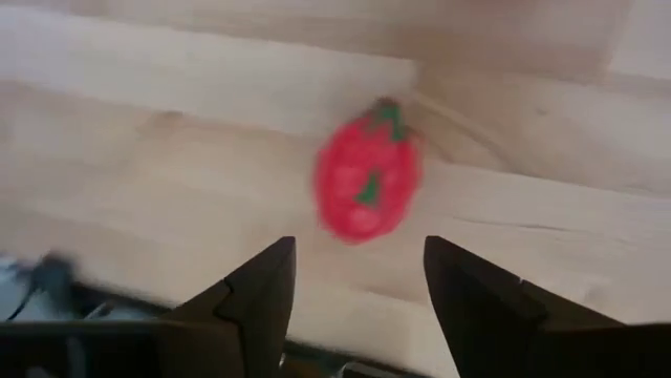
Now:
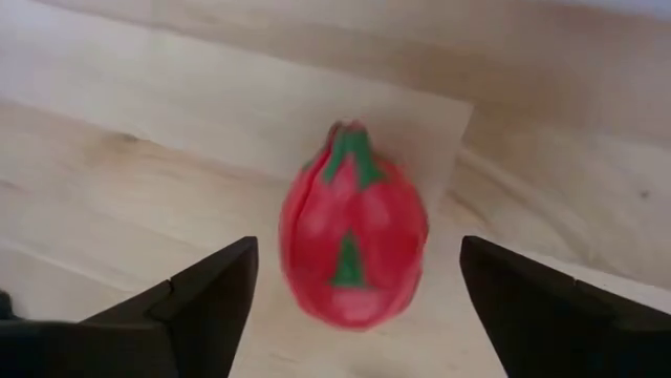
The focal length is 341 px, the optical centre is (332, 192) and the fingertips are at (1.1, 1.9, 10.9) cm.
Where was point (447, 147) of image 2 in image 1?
[404, 94]
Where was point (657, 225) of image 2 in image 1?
[553, 134]
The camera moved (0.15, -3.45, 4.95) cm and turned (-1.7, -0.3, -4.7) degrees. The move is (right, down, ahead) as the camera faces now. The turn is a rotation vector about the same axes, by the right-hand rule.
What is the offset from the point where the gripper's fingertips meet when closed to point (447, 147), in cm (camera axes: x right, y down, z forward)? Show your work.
Same point in image 1: (404, 94)
Lens distortion: small
Without the rotation = (404, 94) rotated by (1.7, 0.3, 4.7) degrees = (415, 89)
Disparity in y = 89 - 147 = -58 px
Pixels from centre = 89 - 192 = -103 px
Depth = (focal length · move down - pixels from centre · move ahead) / disparity = (341 · (-3.45) - (-103) · 4.95) / (-58) = (-1176.45 - (-509.85)) / (-58) = -666.6 / (-58) = 11.5 cm
Right of the camera = (x - centre x) · depth / focal length = (447 - 332) · 11.5 / 341 = 3.9 cm
Down from the camera = (y - centre y) · depth / focal length = (147 - 192) · 11.5 / 341 = -1.5 cm
Offset = (right, down, depth) - fingertips = (3.9, -1.5, 11.5) - (1.1, 1.9, 10.9) = (2.8, -3.4, 0.6) cm
Is that point where the fingertips would close? no
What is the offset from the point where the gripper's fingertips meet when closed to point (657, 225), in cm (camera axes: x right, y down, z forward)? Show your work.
Same point in image 1: (553, 134)
Lens distortion: small
Without the rotation = (553, 134) rotated by (1.7, 0.3, 4.7) degrees = (561, 142)
Disparity in x = 561 - 657 = -96 px
Pixels from centre = 561 - 332 = 229 px
Depth = (focal length · move right - pixels from centre · move ahead) / disparity = (341 · 0.15 - 229 · 4.95) / (-96) = (51.15 - 1133.55) / (-96) = -1082.4 / (-96) = 11.3 cm
Right of the camera = (x - centre x) · depth / focal length = (657 - 332) · 11.3 / 341 = 10.8 cm
Down from the camera = (y - centre y) · depth / focal length = (225 - 192) · 11.3 / 341 = 1.1 cm
Offset = (right, down, depth) - fingertips = (10.8, 1.1, 11.3) - (1.1, 1.9, 10.9) = (9.7, -0.8, 0.4) cm
Is that point where the fingertips would close? no
